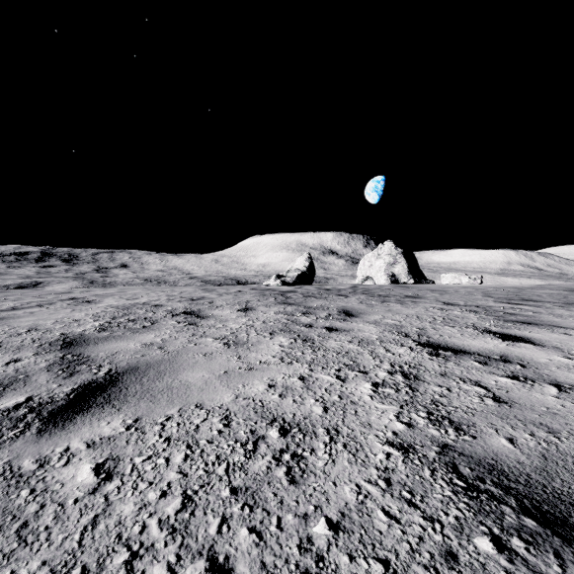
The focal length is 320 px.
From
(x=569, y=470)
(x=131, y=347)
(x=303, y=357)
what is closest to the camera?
(x=569, y=470)

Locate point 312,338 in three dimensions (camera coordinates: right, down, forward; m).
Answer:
(0.30, 0.61, 3.72)

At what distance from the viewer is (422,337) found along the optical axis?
370cm

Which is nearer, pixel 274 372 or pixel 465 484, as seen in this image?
pixel 465 484

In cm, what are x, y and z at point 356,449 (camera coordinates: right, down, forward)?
(33, 78, 153)

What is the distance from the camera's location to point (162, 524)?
111 cm

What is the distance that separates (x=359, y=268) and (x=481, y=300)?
30607mm

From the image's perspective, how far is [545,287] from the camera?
14.5m

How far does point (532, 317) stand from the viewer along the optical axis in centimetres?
497

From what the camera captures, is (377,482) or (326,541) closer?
(326,541)

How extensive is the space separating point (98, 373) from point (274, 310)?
3.56 metres

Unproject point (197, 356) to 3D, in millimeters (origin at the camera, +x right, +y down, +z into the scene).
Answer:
(-876, 681, 3079)

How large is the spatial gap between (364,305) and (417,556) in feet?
18.9

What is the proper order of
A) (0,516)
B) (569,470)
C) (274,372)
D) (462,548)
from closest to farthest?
(462,548) → (0,516) → (569,470) → (274,372)

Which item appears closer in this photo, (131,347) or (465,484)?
(465,484)

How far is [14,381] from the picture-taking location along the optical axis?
7.80 feet

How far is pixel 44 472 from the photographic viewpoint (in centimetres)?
137

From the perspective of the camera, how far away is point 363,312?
5499 millimetres

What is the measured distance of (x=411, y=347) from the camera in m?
3.29

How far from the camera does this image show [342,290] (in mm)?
11975

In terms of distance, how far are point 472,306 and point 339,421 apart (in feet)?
19.0

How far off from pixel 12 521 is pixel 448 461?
1713 millimetres

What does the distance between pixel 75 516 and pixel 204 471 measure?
47 cm
